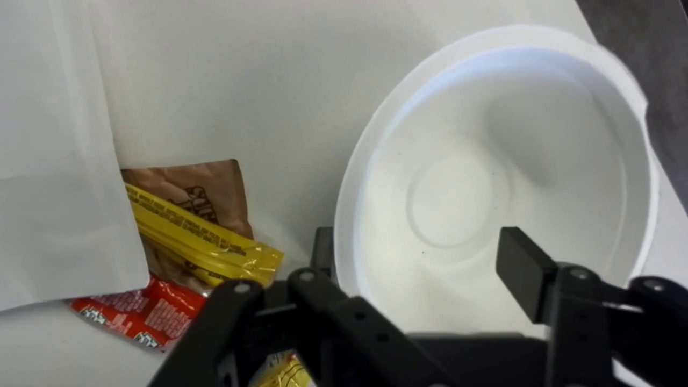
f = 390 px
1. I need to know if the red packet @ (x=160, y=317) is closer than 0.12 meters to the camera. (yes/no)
no
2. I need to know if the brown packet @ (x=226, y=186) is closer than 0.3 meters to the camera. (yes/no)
yes
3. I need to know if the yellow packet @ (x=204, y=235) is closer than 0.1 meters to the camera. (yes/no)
no
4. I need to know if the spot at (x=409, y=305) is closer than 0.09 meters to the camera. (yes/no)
no
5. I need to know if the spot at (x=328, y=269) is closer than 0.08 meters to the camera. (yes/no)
no
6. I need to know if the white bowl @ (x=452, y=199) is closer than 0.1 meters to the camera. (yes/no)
no
